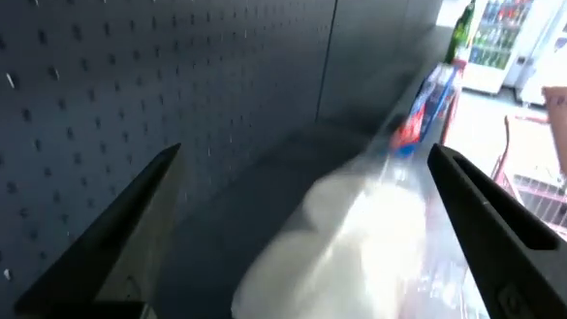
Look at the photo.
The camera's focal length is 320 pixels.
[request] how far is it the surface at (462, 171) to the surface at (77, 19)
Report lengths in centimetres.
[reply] 28.4
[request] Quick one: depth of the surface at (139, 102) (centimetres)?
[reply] 31.8
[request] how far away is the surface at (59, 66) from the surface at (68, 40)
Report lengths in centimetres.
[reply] 2.1
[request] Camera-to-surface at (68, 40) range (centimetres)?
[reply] 24.5
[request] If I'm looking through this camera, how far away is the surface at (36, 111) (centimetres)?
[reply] 23.7
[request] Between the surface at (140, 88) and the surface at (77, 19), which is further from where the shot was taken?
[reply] surface at (140, 88)
